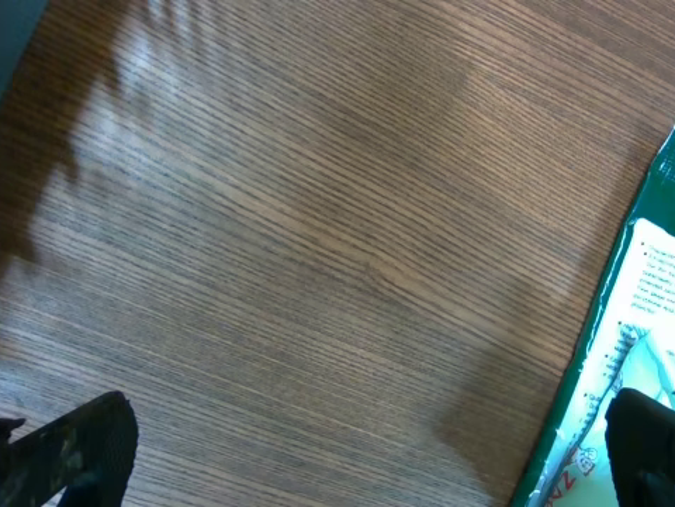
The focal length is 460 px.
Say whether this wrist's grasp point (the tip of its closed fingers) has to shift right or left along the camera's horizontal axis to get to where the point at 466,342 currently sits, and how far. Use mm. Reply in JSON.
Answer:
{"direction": "right", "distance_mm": 49}

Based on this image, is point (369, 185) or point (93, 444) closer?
point (93, 444)

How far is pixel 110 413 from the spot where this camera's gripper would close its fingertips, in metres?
0.049

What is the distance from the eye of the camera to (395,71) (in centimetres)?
18.7

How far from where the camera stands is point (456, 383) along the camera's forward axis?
19.4cm

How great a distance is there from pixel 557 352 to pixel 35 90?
0.236 m

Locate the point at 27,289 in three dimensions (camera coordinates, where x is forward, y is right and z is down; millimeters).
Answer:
(182, -117, 14)

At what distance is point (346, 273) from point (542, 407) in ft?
0.352

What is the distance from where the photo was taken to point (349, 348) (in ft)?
0.625

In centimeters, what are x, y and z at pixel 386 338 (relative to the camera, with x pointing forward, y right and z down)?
(19.1, 2.1, 3.6)

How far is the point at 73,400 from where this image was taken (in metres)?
0.185

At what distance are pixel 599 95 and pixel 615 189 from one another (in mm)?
43

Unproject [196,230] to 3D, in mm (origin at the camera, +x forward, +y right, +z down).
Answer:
(185, -55, -9)

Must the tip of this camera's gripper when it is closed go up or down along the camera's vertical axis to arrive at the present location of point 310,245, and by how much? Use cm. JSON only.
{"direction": "up", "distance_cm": 3.7}

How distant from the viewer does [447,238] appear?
0.191 m

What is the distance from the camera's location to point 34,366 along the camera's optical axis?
0.183m

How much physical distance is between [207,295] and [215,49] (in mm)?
96

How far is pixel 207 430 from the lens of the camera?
0.189 m

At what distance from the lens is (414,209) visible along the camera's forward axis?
0.190m

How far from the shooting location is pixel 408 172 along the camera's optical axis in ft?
0.620

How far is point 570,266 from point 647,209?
1.65 inches

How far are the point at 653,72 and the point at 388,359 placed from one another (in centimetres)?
17.6

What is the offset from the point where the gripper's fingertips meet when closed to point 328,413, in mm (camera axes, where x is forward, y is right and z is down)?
(96, -10, 33)

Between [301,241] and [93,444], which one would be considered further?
[301,241]
